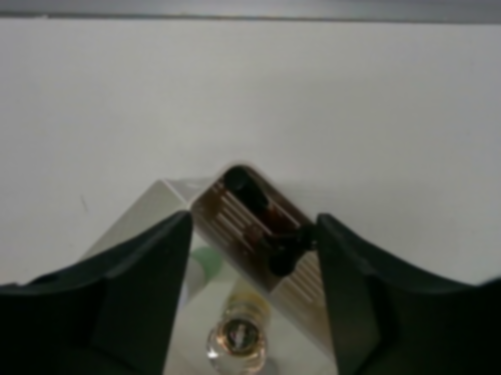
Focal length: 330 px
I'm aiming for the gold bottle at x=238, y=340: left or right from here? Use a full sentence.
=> Relative to my fingers, the gold bottle at x=238, y=340 is on my left.
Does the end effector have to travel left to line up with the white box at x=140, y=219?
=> Yes.
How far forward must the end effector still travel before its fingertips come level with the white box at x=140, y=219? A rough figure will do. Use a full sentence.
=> Looking down the gripper's axis, the fingertips are behind the white box at x=140, y=219 by 43 mm.
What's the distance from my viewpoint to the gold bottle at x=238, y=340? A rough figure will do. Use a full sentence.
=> Relative to the camera, the gold bottle at x=238, y=340 sits at a depth of 200 mm.
